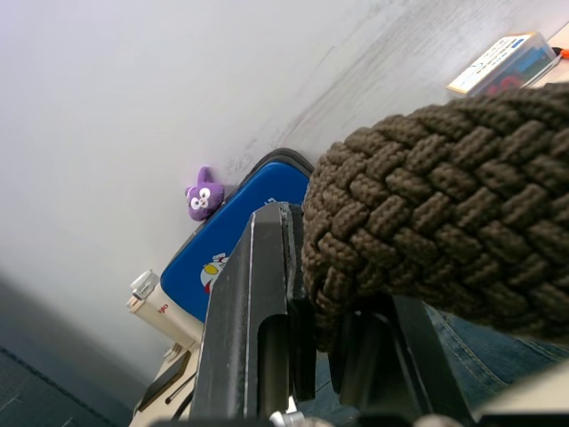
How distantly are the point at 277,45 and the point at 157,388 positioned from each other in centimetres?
83.6

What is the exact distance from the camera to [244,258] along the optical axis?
6.8 centimetres

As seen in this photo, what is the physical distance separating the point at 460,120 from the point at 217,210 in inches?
27.17

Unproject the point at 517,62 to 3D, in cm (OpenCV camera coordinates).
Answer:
(38.1, -23.8, 55.1)

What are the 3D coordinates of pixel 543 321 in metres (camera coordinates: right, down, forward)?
(0.043, 0.018, 0.056)

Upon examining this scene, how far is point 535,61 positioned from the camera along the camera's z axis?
54.8cm

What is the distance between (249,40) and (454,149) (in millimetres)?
721

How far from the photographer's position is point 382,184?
6.1 centimetres

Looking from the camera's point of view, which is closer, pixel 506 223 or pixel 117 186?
pixel 506 223

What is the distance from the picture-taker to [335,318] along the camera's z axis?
0.200 ft

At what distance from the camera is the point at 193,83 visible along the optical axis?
0.73 m

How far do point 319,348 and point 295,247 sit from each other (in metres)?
0.02

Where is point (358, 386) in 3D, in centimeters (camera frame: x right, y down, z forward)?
(1.4, 3.2, 6.3)

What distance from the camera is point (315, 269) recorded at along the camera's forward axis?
0.198ft

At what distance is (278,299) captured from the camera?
0.198 feet

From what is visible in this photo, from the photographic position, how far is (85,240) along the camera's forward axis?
90.2 centimetres

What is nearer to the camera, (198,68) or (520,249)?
(520,249)

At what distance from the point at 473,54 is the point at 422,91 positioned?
0.11m

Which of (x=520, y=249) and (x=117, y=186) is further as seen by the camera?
(x=117, y=186)

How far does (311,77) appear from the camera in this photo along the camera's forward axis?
70.4 cm

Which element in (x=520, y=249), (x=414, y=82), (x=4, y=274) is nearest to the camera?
(x=520, y=249)

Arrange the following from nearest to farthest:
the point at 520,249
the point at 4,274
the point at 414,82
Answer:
1. the point at 520,249
2. the point at 414,82
3. the point at 4,274

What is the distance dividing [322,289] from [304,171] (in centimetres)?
59.8
